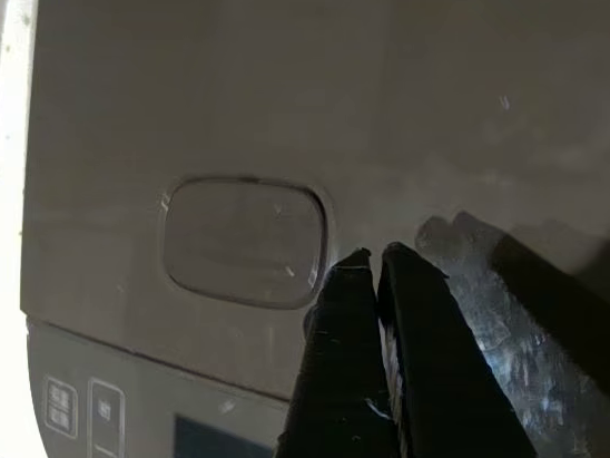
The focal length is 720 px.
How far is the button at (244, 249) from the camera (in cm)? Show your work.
True span ≈ 3.4 cm
Edges: (237, 303), (254, 177)
Apparent span = √((254 − 237)² + (303 − 177)²) = 127 px
Distance from the camera = focal length × true span ÷ apparent span = 720 × 3.4 ÷ 127 = 19.3 cm
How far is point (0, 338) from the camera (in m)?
0.681
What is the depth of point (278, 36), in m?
0.180
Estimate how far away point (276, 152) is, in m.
0.183
